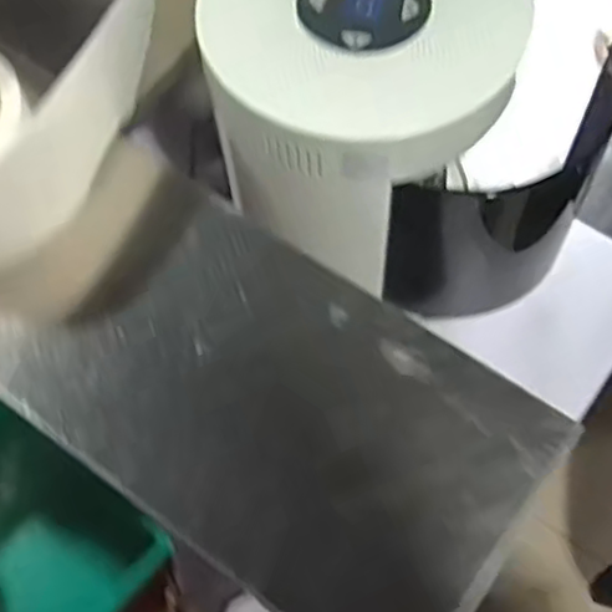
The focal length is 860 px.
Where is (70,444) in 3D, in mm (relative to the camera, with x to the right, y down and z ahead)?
(-148, 87, 538)

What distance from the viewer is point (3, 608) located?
0.732m

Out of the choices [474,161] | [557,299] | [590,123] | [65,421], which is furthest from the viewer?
[474,161]

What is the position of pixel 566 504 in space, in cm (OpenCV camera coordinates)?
(49.7, 37.8, 164.8)

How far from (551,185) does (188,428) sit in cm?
35.0

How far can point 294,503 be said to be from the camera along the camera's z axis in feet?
1.666

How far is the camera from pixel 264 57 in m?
0.592

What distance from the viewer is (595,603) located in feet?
5.203

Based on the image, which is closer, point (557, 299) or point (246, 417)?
point (246, 417)

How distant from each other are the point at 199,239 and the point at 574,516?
1.282 meters

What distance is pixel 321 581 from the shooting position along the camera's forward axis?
1.603 ft

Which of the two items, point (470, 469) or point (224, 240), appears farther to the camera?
point (224, 240)

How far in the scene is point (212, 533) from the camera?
1.669ft

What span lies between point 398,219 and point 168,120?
0.402 meters

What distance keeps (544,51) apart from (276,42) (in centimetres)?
55.5

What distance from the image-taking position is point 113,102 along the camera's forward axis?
0.616 m

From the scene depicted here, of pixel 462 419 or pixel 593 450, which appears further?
pixel 593 450

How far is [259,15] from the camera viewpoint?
23.77 inches

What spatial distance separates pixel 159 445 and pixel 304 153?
21.8 centimetres

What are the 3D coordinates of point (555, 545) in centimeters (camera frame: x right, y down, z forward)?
(46.8, 45.0, 162.5)

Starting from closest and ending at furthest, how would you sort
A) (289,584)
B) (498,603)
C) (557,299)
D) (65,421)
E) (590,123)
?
1. (289,584)
2. (65,421)
3. (590,123)
4. (557,299)
5. (498,603)

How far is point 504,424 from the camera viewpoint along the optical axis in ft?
1.740
